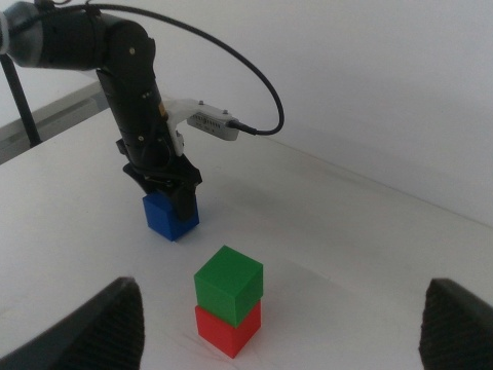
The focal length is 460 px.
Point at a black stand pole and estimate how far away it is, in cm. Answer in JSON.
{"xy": [15, 96], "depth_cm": 77.2}
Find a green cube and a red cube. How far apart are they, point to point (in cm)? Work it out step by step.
Green cube: pixel (230, 276), depth ≈ 44.9 cm
Red cube: pixel (227, 337), depth ≈ 48.2 cm
Offset across the image ≈ 6.9 cm
Depth offset = 48.2 − 44.9 = 3.3 cm
Distance = √(offset across the image² + depth offset²) = √(6.9² + 3.3²) = 7.6 cm
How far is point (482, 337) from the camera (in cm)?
9.1
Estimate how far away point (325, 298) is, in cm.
56.1
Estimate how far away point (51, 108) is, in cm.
88.4
